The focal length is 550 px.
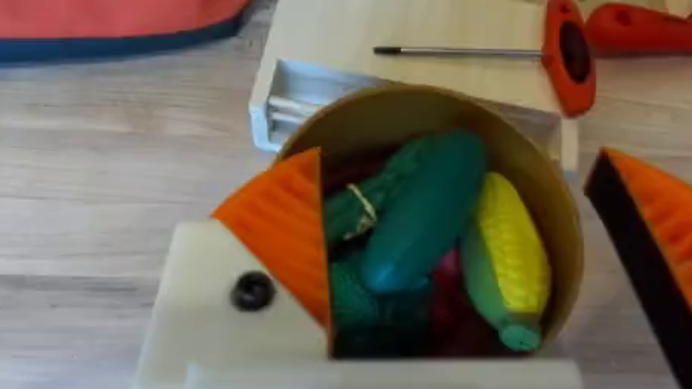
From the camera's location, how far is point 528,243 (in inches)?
10.19

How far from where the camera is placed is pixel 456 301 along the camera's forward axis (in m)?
0.270

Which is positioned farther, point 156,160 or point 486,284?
point 156,160

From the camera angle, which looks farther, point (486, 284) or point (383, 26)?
point (383, 26)

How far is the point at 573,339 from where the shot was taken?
33.5cm

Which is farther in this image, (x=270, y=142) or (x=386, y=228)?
(x=270, y=142)

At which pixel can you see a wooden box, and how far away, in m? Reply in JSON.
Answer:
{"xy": [404, 28], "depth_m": 0.362}

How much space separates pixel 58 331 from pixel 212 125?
158 mm

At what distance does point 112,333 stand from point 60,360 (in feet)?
0.096

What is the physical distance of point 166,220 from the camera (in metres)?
0.343

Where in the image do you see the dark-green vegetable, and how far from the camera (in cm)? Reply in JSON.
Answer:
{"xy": [427, 203], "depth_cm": 26.6}

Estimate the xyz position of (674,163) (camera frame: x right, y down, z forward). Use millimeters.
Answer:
(230, -22, 399)

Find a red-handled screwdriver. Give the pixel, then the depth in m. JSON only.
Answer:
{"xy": [633, 31], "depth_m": 0.433}

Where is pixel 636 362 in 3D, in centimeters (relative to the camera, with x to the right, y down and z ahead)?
(16.8, 9.7, 33.3)

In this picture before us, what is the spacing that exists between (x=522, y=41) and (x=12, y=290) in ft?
1.145

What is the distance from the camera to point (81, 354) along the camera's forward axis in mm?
303

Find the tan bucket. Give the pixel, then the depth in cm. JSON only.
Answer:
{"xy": [534, 180], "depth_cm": 28.2}

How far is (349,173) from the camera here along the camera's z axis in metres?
0.312

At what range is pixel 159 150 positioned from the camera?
0.364 metres

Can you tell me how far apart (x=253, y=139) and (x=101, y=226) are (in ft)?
0.365

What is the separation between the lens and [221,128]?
0.377 meters
